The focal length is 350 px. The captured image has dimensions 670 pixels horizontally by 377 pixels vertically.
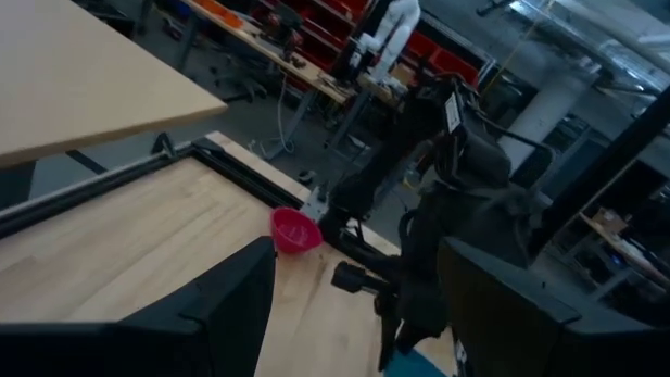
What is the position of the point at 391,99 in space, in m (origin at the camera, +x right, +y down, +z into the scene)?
(0.429, -0.678, 2.696)

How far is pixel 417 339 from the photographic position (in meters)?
0.373

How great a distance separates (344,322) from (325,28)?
13.629ft

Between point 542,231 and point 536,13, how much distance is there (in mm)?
4791

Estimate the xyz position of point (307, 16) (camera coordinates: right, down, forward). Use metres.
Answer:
(-0.321, -2.023, 4.167)

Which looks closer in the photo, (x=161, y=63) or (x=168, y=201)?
(x=168, y=201)

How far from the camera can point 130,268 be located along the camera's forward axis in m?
0.494

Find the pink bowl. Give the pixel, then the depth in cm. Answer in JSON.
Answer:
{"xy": [295, 228], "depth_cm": 74.2}

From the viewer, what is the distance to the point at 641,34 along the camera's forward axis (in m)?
3.634

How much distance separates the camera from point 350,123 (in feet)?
10.677

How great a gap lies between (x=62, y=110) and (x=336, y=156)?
319.6cm

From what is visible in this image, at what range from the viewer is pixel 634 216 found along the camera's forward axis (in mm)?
4240

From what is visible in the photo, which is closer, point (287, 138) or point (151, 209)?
point (151, 209)

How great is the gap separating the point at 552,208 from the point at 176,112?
858mm

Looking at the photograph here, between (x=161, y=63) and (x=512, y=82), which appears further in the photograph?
(x=512, y=82)

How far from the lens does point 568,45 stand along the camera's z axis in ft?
14.551

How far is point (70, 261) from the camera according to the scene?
1.491 ft

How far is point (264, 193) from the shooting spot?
0.825 meters
